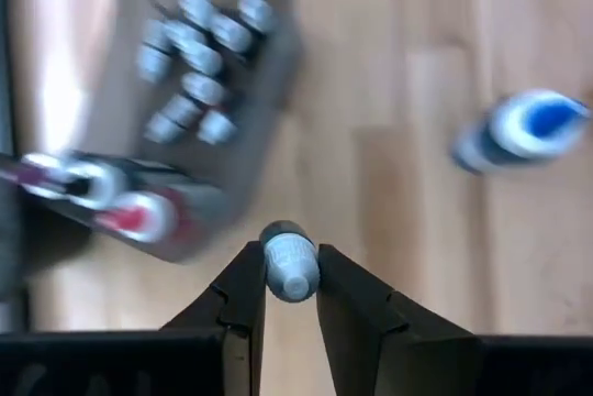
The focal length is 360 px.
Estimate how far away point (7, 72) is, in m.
0.348
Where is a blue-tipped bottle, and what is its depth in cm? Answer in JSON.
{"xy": [533, 128], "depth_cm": 15.2}
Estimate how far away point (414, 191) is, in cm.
25.5
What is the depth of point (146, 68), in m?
0.312
